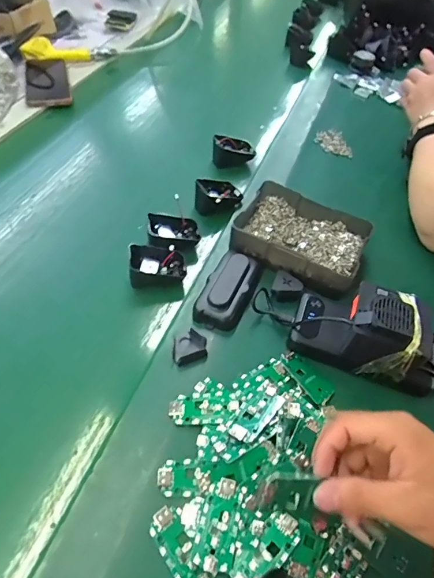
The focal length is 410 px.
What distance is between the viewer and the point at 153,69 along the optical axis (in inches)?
36.51

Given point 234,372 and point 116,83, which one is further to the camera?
point 116,83

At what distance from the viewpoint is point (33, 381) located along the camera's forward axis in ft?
2.199

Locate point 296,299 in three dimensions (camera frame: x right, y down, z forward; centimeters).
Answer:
(9.5, 1.2, 48.7)

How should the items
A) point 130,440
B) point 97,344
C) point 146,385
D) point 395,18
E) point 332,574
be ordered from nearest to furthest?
1. point 332,574
2. point 130,440
3. point 146,385
4. point 97,344
5. point 395,18

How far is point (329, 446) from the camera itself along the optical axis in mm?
283

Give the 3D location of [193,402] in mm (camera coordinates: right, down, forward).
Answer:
(-23, 109, 396)

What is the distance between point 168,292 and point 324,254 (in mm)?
201

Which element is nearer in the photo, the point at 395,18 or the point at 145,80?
the point at 145,80

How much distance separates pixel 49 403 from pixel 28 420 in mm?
38

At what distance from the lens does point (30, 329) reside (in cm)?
67.4

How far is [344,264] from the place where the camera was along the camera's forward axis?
0.505 m

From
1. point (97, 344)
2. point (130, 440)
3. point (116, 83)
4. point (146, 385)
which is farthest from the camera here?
point (116, 83)

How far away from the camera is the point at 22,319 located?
669mm

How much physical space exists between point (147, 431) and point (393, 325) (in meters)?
0.251

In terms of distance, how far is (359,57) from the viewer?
944 mm

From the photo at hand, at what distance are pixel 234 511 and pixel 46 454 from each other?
0.428 metres

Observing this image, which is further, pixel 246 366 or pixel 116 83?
pixel 116 83

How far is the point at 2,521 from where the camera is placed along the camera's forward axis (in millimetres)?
588

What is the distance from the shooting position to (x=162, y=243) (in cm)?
51.6

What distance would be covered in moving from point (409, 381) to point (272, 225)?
0.260 meters

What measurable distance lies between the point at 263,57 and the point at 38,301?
0.797m

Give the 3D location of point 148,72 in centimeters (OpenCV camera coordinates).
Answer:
(-15.1, -48.1, 92.6)
